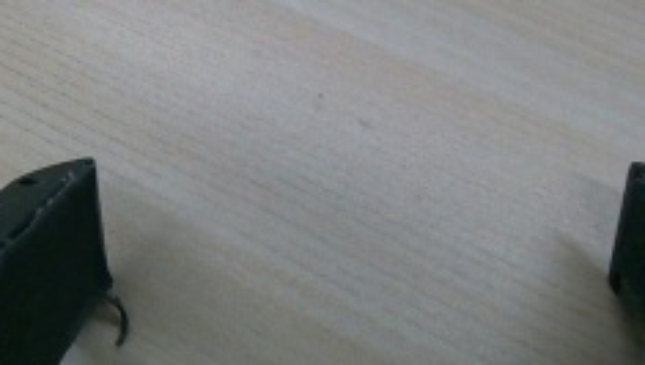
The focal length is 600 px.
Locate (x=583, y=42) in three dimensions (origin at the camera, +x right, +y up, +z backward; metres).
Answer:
(0.057, 0.031, -0.130)

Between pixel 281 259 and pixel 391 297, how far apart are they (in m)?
0.020

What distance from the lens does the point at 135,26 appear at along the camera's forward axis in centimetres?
12.8

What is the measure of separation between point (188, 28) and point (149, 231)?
0.154 ft

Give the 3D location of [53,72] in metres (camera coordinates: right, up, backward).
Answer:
(-0.057, 0.023, -0.123)

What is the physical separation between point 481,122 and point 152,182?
66mm

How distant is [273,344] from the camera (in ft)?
0.333

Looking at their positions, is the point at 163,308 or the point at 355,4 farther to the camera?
the point at 355,4

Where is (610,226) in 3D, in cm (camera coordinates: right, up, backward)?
(5.3, -0.8, -11.2)

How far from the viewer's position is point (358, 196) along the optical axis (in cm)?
11.3

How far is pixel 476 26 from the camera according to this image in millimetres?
131

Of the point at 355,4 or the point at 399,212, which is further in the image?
the point at 355,4

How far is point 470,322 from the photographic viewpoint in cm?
10.4

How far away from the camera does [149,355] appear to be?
0.100 m

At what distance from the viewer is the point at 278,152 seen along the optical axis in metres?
0.117

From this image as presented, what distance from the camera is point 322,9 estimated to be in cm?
13.2

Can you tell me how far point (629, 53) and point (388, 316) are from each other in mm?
79

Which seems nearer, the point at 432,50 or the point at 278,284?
the point at 278,284

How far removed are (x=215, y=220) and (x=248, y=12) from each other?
5.0cm

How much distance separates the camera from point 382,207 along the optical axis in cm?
11.2

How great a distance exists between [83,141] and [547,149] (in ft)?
0.300
